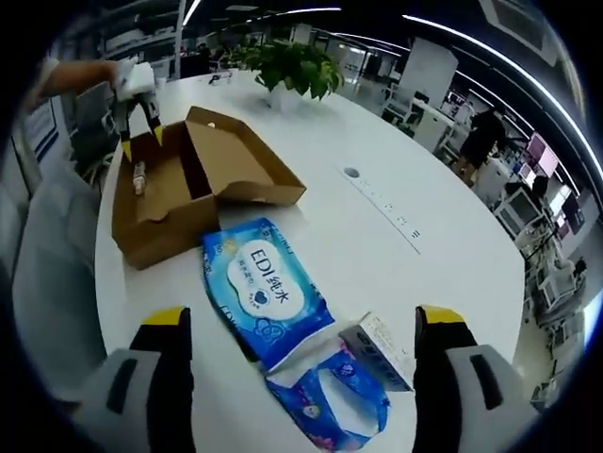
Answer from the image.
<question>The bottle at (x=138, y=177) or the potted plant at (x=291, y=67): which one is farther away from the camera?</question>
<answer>The potted plant.</answer>
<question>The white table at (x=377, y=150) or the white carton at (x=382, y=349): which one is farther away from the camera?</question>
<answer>The white table.</answer>
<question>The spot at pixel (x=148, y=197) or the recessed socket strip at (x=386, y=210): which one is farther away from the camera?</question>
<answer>The recessed socket strip at (x=386, y=210).</answer>
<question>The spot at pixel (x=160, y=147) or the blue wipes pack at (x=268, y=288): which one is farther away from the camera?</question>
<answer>The spot at pixel (x=160, y=147).</answer>
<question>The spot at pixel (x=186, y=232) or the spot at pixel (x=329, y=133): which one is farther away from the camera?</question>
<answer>The spot at pixel (x=329, y=133).</answer>
